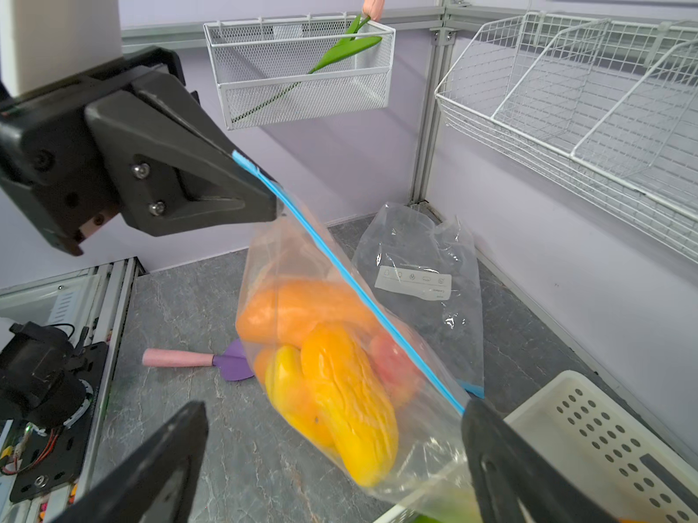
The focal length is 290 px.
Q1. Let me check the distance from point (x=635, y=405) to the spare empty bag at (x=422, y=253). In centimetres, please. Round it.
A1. 38

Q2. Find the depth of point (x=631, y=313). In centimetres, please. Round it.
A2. 43

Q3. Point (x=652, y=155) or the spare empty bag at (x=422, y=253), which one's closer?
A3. point (x=652, y=155)

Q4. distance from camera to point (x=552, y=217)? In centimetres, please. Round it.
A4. 51

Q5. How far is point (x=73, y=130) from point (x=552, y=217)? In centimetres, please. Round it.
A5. 60

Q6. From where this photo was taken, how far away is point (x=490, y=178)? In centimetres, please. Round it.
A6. 60

